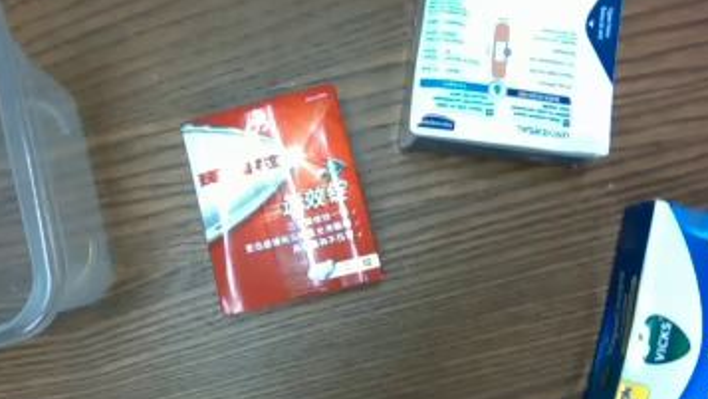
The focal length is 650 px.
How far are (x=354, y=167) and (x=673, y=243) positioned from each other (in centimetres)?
13.1

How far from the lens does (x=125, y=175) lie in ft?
0.998

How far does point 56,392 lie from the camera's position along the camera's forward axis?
291 mm

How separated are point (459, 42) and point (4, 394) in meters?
0.267

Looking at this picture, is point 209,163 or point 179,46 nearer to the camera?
point 209,163

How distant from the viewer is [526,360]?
303mm

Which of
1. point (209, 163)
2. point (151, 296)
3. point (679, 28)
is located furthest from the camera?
point (679, 28)

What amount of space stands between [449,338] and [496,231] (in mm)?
53

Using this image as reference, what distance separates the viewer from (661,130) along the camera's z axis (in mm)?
317

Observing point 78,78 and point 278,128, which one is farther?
point 78,78

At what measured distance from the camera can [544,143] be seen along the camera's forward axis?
0.278m

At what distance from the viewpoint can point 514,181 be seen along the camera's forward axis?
31.1cm

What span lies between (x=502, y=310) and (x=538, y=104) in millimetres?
92

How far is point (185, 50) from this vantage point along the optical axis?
12.29 inches

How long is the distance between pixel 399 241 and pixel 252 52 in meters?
0.115

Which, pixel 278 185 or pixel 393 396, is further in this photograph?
pixel 393 396

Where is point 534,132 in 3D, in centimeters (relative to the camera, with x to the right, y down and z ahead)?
(7.1, -2.7, 27.8)

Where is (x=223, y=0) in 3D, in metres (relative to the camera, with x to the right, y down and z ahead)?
(-0.065, -0.097, 0.316)

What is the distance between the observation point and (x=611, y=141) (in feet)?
1.034

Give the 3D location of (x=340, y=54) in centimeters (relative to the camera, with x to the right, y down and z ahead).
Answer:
(-0.8, -6.9, 31.5)

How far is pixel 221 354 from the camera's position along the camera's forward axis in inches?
11.67

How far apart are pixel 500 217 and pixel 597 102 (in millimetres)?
62

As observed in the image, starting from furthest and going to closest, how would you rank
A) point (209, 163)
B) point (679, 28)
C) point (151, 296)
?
point (679, 28)
point (151, 296)
point (209, 163)
